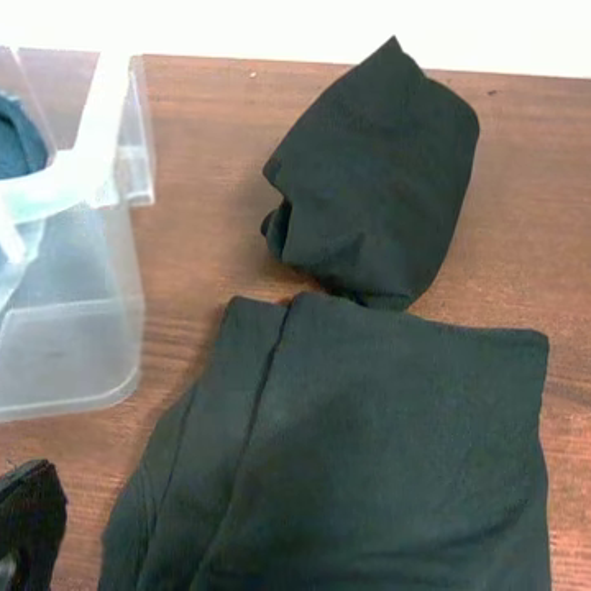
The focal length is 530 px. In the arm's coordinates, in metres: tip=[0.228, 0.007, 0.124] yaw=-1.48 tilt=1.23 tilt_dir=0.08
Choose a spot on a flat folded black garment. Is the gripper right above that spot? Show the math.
Flat folded black garment: at (353, 444)
Where the gripper would land: below the picture
Gap right in the picture: about 0.019 m
Gap up in the picture: about 0.076 m
Picture right, in the arm's axes = (cos(yaw), sin(yaw)) = (cos(-1.48), sin(-1.48)) = (0.091, -0.996)
Picture up, in the arm's axes = (-sin(yaw), cos(yaw)) = (0.996, 0.091)
Move = gap right * picture right + gap up * picture up = 0.019 * (0.091, -0.996) + 0.076 * (0.996, 0.091) = (0.077, -0.012) m
Goal = tip + move = (0.228, 0.007) + (0.077, -0.012) = (0.305, -0.005) m
Distance to move = sqrt(0.077^2 + (-0.012)^2) = 0.078 m
Lined up (within 0.02 m)? 0.078 >= 0.02, so no
